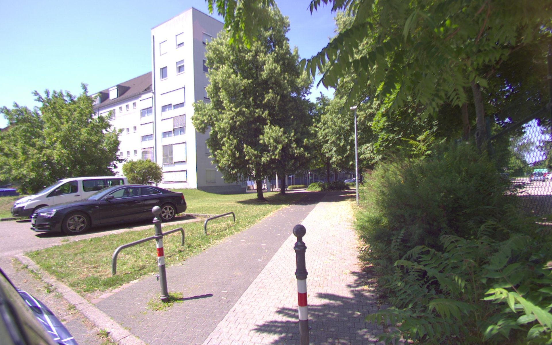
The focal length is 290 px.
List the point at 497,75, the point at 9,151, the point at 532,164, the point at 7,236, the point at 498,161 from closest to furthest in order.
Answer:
the point at 497,75
the point at 532,164
the point at 498,161
the point at 7,236
the point at 9,151

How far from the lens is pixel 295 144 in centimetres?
1662

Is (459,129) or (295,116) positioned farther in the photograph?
(295,116)

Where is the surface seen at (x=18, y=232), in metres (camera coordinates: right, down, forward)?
(-8.35, 1.94, 9.46)

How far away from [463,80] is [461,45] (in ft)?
1.45

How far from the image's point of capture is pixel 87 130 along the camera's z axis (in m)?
20.2

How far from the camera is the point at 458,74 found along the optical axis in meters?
2.18

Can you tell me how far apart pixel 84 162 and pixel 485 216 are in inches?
1070

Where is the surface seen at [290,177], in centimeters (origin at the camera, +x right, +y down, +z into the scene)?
(130, 38, 1992)

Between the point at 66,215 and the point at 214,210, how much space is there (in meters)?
6.30

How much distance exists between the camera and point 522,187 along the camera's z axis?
293 cm

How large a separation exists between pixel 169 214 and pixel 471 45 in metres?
10.1

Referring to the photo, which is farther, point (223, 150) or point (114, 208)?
point (223, 150)

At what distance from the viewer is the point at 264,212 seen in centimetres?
1243

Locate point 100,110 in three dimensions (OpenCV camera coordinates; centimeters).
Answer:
(-2546, -889, 4273)

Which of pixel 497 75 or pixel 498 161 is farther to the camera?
pixel 498 161

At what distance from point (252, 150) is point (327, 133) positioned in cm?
462

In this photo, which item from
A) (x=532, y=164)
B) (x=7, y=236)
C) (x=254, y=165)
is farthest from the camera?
(x=254, y=165)

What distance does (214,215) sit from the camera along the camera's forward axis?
10610 millimetres

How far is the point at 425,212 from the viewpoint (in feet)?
11.0

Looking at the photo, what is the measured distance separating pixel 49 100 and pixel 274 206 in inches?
730

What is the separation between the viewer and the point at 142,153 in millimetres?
37062

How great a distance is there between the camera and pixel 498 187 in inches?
126
